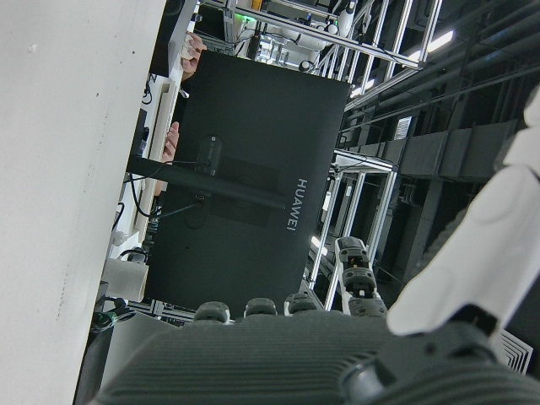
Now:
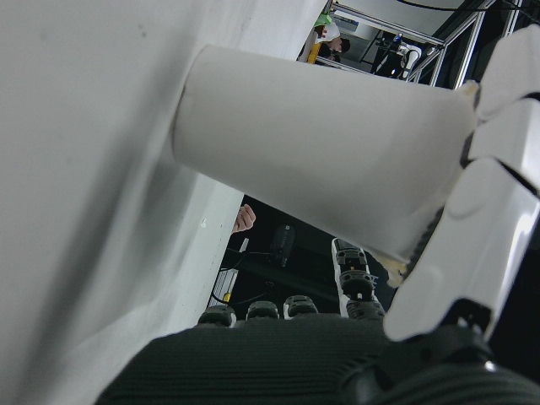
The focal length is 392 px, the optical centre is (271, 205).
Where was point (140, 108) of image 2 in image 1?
out of view
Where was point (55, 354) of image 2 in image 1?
out of view
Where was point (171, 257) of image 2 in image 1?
out of view
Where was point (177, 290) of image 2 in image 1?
[11, 123]
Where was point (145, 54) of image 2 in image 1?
out of view
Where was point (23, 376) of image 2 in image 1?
out of view
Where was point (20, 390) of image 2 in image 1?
out of view
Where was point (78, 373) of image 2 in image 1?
out of view
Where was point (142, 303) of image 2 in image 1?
out of view
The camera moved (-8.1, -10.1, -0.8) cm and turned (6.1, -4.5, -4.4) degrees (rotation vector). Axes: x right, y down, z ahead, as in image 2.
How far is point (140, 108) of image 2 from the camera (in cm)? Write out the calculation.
In image 1: out of view, so can't triangulate
Depth ≈ 11.8 cm
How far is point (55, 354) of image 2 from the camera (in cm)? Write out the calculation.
In image 1: out of view, so can't triangulate
Depth ≈ 11.6 cm
